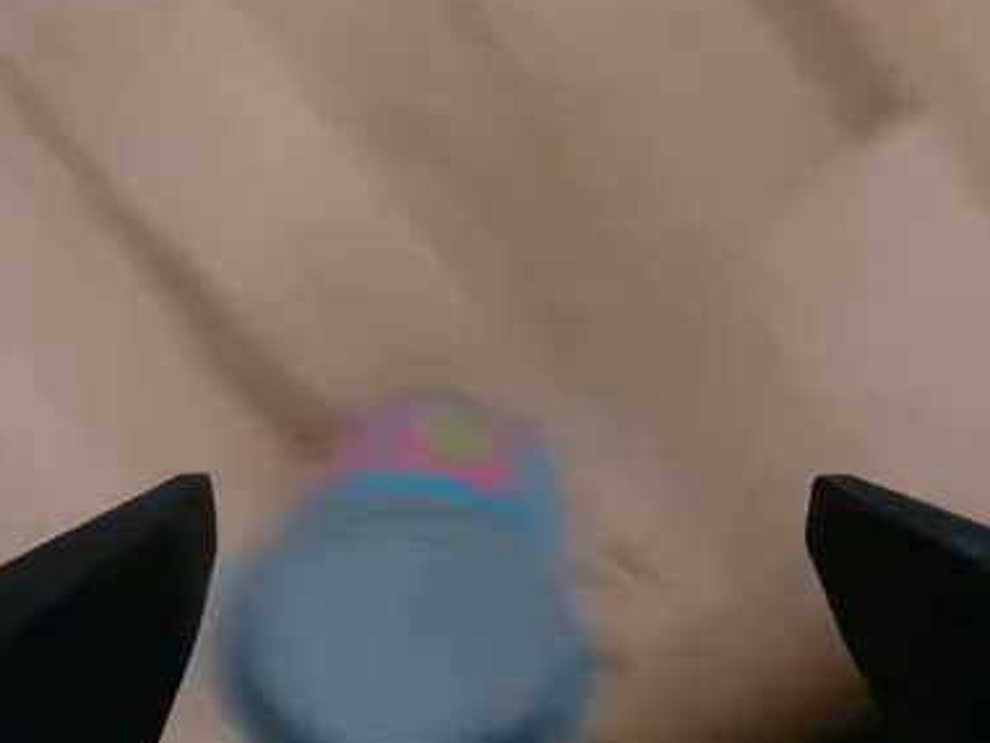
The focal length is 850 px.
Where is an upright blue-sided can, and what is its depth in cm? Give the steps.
Pixel: (410, 629)
Edges: (295, 511), (572, 740)
Size in the image = sqrt((572 - 295)^2 + (740 - 511)^2) = 359 px
Real size: about 6.2 cm
Distance = focal length * real size / size in the image = 850 * 6.2 / 359 = 14.7 cm
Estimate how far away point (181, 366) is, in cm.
19.2
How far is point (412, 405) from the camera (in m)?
0.190
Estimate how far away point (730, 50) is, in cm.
17.0
